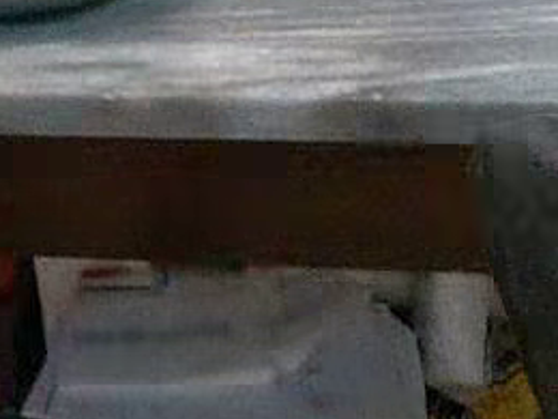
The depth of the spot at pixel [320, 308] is 85.7 cm.
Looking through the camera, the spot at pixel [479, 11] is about 31.7 cm away.
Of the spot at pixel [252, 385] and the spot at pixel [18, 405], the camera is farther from the spot at pixel [18, 405].
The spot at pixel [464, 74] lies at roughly 27.7 cm from the camera.
